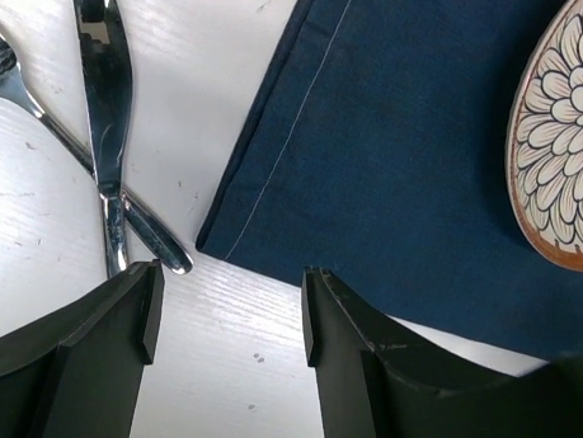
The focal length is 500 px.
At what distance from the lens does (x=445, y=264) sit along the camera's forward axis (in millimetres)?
345

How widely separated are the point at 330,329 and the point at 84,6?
0.611 ft

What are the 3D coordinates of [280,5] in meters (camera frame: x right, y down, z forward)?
(-0.006, -0.106, 0.248)

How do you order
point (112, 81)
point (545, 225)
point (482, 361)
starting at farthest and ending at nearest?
point (482, 361), point (545, 225), point (112, 81)

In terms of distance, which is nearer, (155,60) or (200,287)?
(155,60)

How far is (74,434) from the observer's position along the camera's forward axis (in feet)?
0.276

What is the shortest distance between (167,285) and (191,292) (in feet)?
0.051

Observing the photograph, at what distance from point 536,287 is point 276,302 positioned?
20.4cm

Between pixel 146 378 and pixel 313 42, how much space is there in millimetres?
220

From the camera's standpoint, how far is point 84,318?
0.319 feet

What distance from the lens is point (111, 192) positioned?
9.76 inches

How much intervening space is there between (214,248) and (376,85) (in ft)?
0.418

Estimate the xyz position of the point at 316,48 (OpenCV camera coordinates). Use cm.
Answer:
(1.3, -8.8, 26.0)

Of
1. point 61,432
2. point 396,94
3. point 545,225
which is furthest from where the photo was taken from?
point 545,225

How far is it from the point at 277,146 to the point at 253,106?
2.5 cm

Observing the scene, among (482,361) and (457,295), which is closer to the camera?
(457,295)

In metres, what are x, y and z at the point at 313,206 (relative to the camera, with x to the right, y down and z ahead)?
(0.012, -0.007, 0.292)

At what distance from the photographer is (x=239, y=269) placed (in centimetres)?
29.6

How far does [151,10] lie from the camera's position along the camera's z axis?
0.228m

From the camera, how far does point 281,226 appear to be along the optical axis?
290 mm

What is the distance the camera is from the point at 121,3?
222 mm

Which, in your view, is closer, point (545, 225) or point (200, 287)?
point (200, 287)

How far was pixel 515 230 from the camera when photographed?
1.166ft
